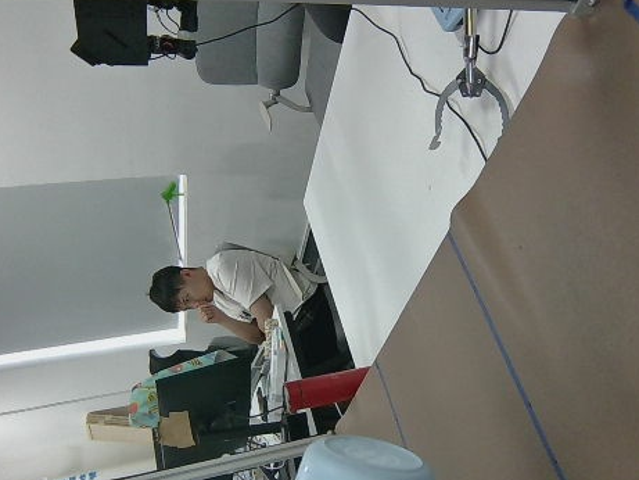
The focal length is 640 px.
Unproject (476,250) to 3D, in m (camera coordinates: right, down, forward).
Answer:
(0.201, 0.013, 0.809)

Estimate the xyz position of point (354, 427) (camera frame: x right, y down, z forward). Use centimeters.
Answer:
(7.4, 40.3, 135.7)

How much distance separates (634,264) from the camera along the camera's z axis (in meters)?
0.557

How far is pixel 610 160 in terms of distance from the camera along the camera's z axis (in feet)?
1.877

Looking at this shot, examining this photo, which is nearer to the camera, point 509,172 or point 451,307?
point 509,172

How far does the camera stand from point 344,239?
159.4 cm

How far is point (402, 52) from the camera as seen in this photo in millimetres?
1172

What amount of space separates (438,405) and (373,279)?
1.670 ft

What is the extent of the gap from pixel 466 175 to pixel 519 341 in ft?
1.154

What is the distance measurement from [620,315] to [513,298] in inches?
6.74

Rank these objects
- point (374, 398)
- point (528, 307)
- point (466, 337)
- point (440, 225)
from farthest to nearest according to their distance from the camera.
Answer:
1. point (374, 398)
2. point (440, 225)
3. point (466, 337)
4. point (528, 307)

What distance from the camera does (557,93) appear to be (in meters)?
0.631

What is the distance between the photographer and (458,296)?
2.842 ft

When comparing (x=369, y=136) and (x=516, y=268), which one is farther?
(x=369, y=136)

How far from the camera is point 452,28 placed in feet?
3.167

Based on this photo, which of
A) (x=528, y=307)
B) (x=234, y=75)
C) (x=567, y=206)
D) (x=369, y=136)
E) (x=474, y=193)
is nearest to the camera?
(x=567, y=206)

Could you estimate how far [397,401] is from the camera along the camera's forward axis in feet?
3.666

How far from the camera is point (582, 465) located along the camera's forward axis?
25.62 inches

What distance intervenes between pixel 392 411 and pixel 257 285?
1.647 meters

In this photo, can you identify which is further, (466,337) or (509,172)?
(466,337)

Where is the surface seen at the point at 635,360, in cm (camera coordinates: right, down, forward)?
(29.0, 11.0, 56.6)

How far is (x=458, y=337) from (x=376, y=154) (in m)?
0.570

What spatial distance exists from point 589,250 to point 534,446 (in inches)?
10.41
